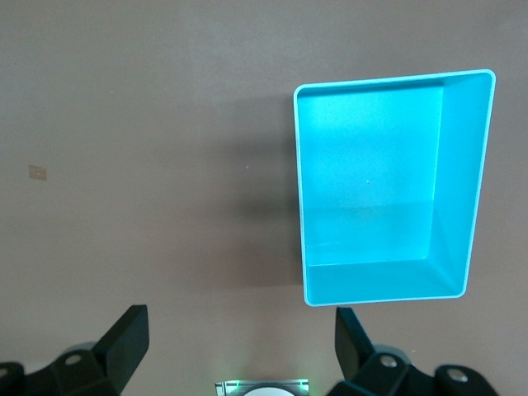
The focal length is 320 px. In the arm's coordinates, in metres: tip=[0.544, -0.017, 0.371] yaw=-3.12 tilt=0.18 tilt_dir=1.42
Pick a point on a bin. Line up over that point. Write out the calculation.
Bin: pixel (459, 182)
Going straight down, the gripper lands at: (264, 168)
Gap right in the image ≈ 0.283 m
Gap up in the image ≈ -0.007 m
Image right, in the arm's axes = (cos(yaw), sin(yaw)) = (cos(-3.12), sin(-3.12)) = (-1.000, -0.022)
Image up, in the arm's axes = (-sin(yaw), cos(yaw)) = (0.022, -1.000)
Move = gap right × image right + gap up × image up = 0.283 × (-1.000, -0.022) + (-0.007) × (0.022, -1.000) = (-0.283, 0.001) m
Target = tip + move = (0.544, -0.017) + (-0.283, 0.001) = (0.261, -0.016) m
Length of the move = √((-0.283)² + 0.001²) = 0.283 m
Lined up already (within 0.02 m)? 0.283 ≥ 0.02, so no
